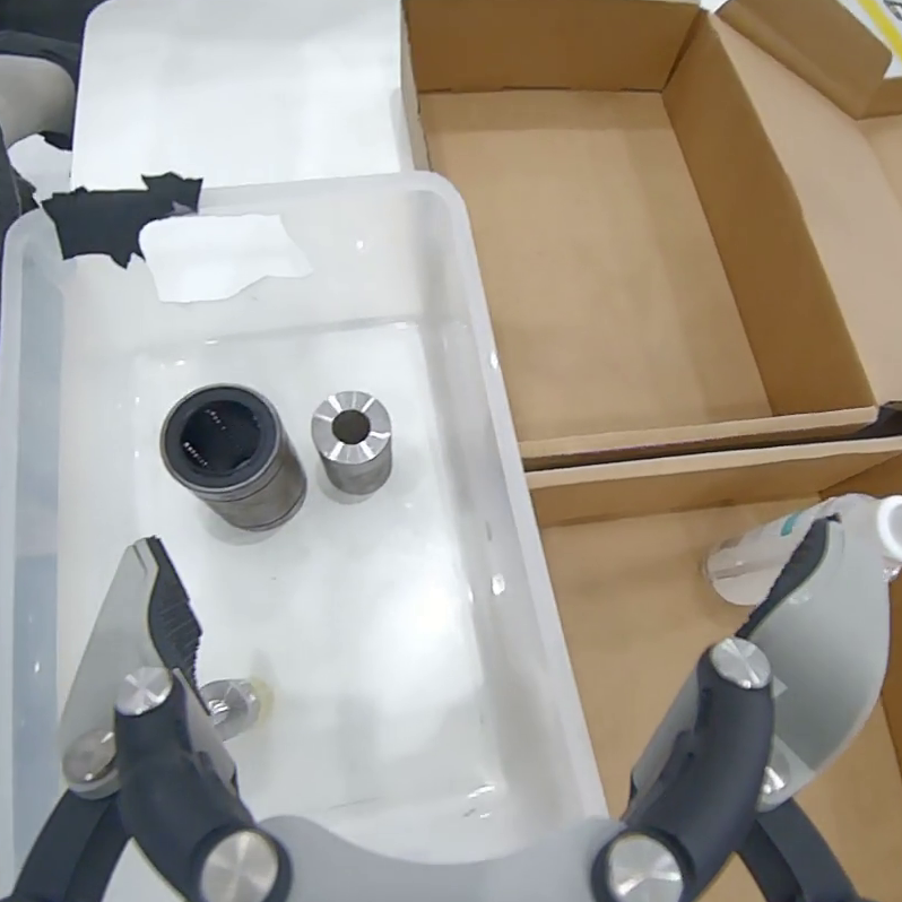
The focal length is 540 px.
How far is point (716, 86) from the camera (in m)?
0.354
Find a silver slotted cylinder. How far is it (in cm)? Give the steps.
Location: (352, 432)
Edge pixels: (313, 442), (391, 442)
Apparent size = 391 - 313 = 78 px
Physical size ≈ 3.7 cm
Distance = focal length * physical size / apparent size = 540 * 3.7 / 78 = 25.6 cm
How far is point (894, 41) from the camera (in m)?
1.555
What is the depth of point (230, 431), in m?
0.266
